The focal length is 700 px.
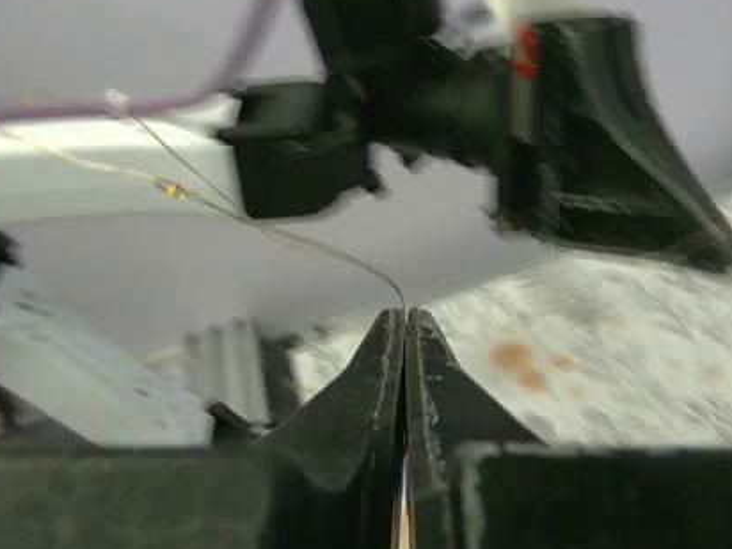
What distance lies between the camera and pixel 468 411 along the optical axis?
89mm

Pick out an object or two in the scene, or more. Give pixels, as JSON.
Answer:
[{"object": "thin wire", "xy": [262, 224]}]

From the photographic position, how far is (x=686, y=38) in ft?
2.61

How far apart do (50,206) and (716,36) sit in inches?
30.32

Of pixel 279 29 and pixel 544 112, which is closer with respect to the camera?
pixel 544 112

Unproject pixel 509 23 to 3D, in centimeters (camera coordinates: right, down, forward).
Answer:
(6.1, -10.6, 28.7)

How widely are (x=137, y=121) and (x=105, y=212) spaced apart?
0.179 ft

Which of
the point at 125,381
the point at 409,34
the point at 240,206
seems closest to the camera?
the point at 409,34

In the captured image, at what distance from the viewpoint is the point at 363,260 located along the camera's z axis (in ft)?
2.89

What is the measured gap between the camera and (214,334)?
88.9 cm

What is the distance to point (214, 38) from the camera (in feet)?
2.27

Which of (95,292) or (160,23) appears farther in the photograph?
(95,292)

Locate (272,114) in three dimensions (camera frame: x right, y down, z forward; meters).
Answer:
(-0.049, -0.085, 0.369)

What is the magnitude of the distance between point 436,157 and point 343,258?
49.2 centimetres

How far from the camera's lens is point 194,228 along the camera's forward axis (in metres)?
0.81

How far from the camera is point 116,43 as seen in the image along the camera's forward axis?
2.219 feet

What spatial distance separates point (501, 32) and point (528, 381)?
48.7 cm

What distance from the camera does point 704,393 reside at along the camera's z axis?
2.143 ft
